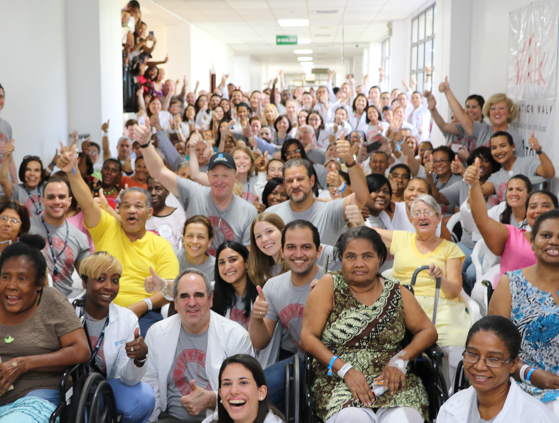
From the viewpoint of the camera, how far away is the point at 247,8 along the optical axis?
38.2 feet

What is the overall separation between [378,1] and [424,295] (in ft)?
28.1

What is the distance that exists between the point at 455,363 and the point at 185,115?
7.58 meters

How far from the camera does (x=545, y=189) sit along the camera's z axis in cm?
499

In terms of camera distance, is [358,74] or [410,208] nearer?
[410,208]

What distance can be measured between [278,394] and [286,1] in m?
8.94

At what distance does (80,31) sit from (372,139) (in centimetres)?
400

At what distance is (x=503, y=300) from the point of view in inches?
106

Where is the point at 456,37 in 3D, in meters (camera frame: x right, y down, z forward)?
(2.16, -2.12, 7.62)

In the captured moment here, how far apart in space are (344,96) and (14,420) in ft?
32.4

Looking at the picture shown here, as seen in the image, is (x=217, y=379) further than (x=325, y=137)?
No

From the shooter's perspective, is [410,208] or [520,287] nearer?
[520,287]

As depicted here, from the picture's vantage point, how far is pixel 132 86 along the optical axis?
416 inches

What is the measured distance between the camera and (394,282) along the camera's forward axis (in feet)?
9.18

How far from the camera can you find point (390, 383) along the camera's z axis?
2546 mm

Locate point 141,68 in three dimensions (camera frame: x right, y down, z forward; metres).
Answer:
(-2.42, -2.49, 10.85)

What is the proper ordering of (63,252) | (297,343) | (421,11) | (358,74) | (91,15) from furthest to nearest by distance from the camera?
(358,74) → (421,11) → (91,15) → (63,252) → (297,343)

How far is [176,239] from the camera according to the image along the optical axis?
175 inches

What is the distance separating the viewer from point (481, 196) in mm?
3359

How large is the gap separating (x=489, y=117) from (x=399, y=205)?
1809 mm

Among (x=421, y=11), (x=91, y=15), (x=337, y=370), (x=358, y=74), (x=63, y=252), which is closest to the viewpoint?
(x=337, y=370)

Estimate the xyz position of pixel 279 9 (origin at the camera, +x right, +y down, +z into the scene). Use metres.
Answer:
(0.00, -3.78, 11.65)

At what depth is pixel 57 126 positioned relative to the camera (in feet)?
25.5
